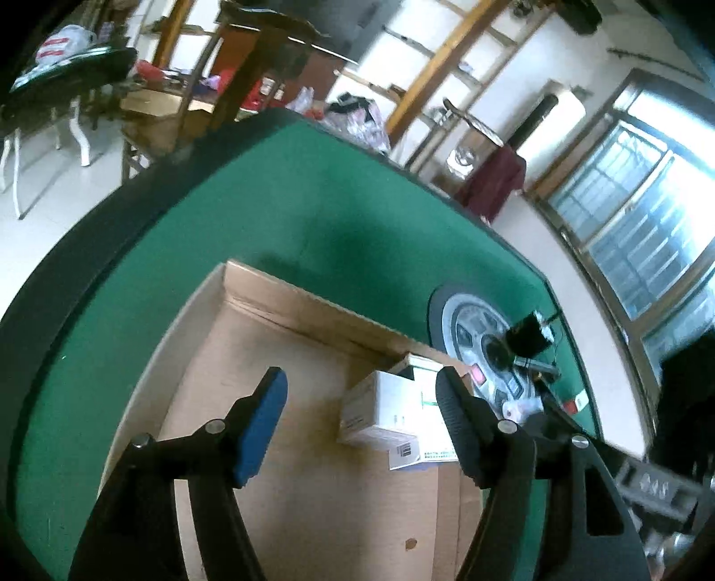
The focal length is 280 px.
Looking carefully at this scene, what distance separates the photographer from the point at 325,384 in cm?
17.0

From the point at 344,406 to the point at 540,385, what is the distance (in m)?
0.32

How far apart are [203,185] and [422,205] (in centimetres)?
36.8

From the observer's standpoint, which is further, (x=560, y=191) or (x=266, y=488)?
(x=560, y=191)

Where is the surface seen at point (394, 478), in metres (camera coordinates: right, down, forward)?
(0.024, 0.113, 0.151)

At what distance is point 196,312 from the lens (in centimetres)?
12.5

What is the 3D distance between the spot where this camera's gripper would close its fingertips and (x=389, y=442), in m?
0.05

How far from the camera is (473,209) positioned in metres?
1.12

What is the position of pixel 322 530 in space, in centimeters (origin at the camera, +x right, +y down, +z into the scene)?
(-1.9, 12.4, 11.2)

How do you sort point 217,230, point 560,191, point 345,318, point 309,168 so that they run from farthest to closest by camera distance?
point 560,191 > point 309,168 > point 217,230 > point 345,318

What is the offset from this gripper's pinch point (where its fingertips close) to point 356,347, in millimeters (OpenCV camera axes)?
(-1, -4, 60)

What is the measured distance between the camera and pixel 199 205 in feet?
0.68

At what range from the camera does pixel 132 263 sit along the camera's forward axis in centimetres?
14.5

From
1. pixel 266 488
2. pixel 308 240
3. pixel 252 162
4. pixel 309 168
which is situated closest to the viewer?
pixel 266 488

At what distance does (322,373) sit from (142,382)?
112mm

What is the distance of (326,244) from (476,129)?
112.8cm

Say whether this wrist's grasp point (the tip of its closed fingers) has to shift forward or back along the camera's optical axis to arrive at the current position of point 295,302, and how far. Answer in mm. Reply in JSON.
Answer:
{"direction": "forward", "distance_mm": 35}

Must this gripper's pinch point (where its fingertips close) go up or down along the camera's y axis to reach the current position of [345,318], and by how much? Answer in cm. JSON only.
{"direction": "up", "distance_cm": 2.5}

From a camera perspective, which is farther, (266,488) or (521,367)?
(521,367)

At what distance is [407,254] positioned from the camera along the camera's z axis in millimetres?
332

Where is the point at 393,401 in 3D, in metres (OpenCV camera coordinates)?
(0.018, 0.052, 0.139)

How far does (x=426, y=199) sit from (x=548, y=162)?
1780mm

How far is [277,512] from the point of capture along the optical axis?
10.9 cm

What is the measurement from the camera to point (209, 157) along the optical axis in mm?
250

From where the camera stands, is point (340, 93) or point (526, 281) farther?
point (340, 93)

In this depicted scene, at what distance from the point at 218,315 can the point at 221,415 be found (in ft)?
0.21

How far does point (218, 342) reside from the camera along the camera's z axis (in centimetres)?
14.8
